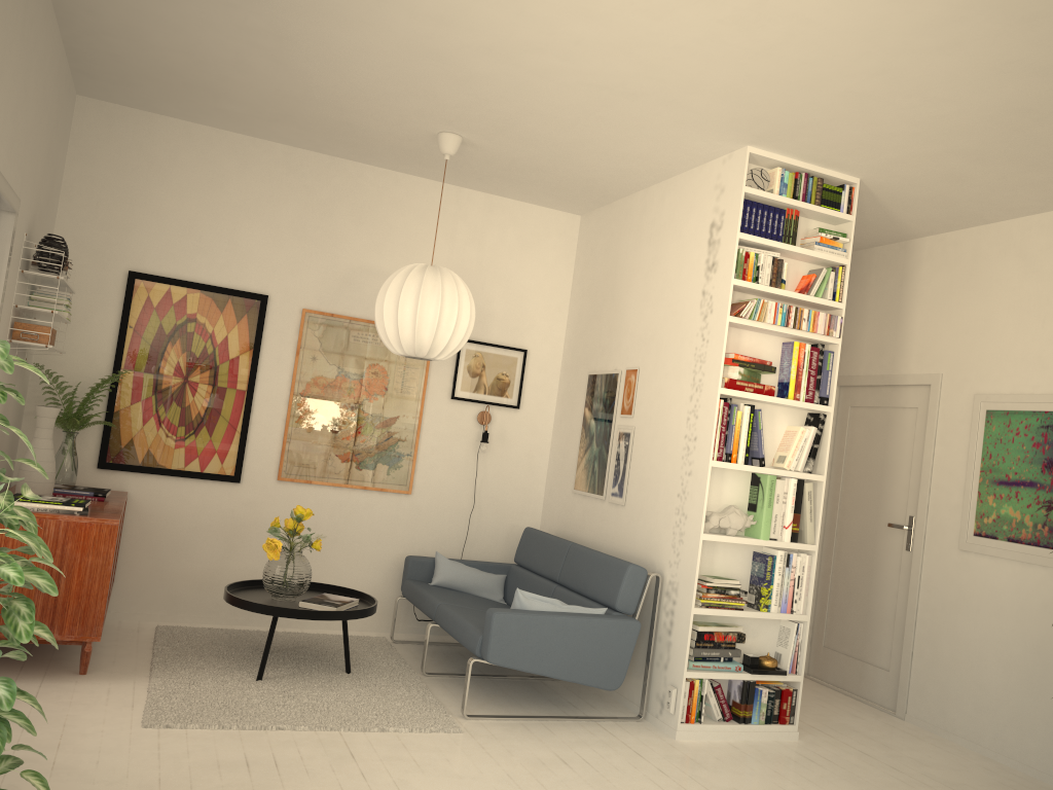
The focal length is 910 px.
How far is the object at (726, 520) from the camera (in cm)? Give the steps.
Opposite edges: (706, 517), (754, 523)
True size ≈ 24.2 cm
Size in the image = sqrt((754 - 706)^2 + (523 - 517)^2) = 48 px
Depth = focal length * true size / size in the image = 910 * 24.2 / 48 = 458.8 cm
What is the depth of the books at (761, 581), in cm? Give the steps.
Opposite edges: (764, 552), (757, 610)
True size ≈ 30.2 cm
Size in the image = sqrt((764 - 757)^2 + (610 - 552)^2) = 58 px
Depth = focal length * true size / size in the image = 910 * 30.2 / 58 = 473.8 cm
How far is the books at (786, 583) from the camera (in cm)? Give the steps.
Opposite edges: (791, 553), (785, 612)
True size ≈ 30.7 cm
Size in the image = sqrt((791 - 785)^2 + (612 - 553)^2) = 59 px
Depth = focal length * true size / size in the image = 910 * 30.7 / 59 = 473.5 cm
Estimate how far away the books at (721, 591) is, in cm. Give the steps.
Opposite edges: (696, 589), (746, 592)
True size ≈ 25.1 cm
Size in the image = sqrt((746 - 696)^2 + (592 - 589)^2) = 50 px
Depth = focal length * true size / size in the image = 910 * 25.1 / 50 = 456.8 cm
